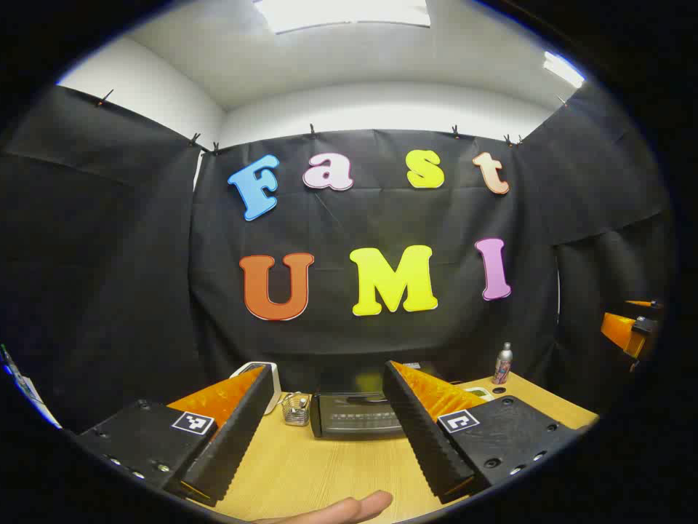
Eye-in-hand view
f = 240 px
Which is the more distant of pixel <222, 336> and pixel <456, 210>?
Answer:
Pixel <456, 210>
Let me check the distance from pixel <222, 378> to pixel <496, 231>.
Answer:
Roughly 1384 mm
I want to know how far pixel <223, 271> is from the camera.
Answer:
Roughly 825 mm
